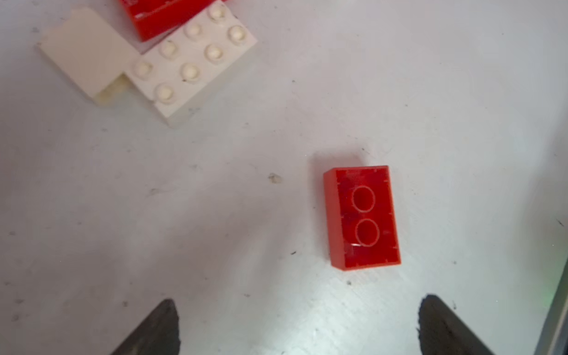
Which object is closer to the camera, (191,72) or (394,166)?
(191,72)

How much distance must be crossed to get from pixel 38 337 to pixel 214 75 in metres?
0.138

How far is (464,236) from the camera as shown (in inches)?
7.65

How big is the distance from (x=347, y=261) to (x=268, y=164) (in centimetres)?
6.4

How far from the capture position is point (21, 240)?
15.4 cm

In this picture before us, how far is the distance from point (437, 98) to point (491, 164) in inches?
2.14

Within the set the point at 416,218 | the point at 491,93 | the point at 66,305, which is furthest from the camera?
the point at 491,93

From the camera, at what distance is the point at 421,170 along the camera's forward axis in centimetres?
19.5

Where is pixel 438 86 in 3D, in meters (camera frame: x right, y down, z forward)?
(0.107, -0.059, 0.205)

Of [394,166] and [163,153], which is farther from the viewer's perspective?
[394,166]

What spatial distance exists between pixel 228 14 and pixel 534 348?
0.847ft

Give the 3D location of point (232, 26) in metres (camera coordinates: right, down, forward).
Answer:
(-0.028, -0.078, 0.164)

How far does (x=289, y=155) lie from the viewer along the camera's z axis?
181 mm

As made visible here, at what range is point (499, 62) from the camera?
217 millimetres

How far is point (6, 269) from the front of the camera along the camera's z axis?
152mm

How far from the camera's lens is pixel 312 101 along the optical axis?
0.615ft

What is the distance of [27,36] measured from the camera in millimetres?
164

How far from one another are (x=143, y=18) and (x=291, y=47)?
0.278 ft

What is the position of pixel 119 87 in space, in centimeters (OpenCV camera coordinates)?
(-8.9, -4.6, 16.7)

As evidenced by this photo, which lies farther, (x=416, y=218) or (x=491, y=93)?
(x=491, y=93)

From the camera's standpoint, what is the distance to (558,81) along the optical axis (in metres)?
0.224

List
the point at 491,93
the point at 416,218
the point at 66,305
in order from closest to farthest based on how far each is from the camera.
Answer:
1. the point at 66,305
2. the point at 416,218
3. the point at 491,93

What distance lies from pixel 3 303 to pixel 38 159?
0.201 feet
